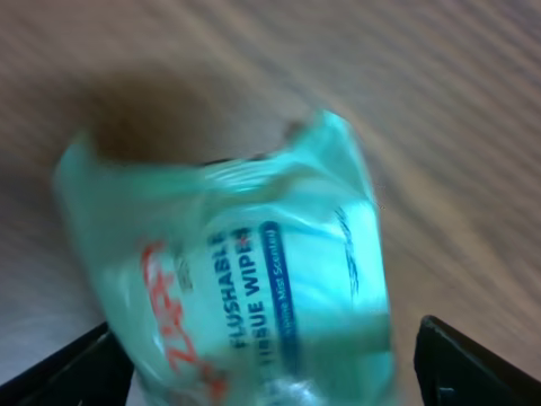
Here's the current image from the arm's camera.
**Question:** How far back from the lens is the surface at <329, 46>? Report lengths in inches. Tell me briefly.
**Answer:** The distance from the camera to the surface at <329, 46> is 5 inches.

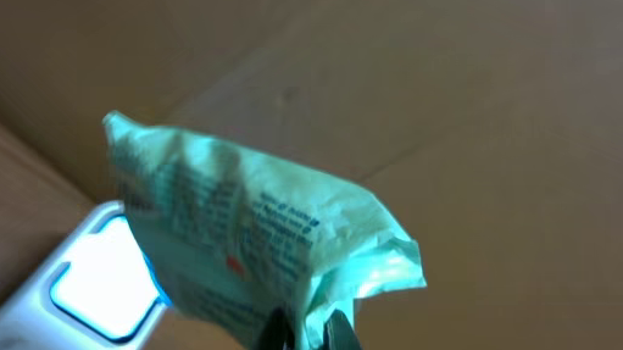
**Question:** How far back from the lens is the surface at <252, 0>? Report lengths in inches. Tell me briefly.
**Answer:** The distance from the camera to the surface at <252, 0> is 11 inches.

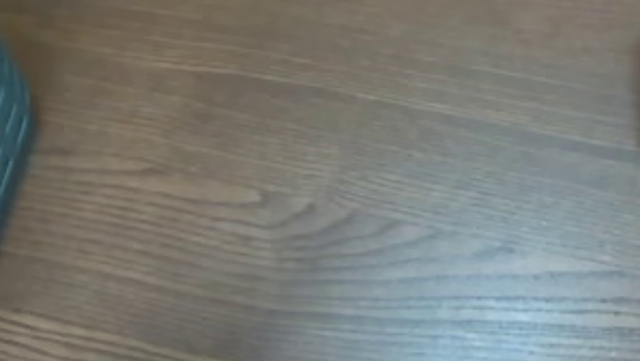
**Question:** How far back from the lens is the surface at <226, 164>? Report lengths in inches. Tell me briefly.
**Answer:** The distance from the camera to the surface at <226, 164> is 21 inches.

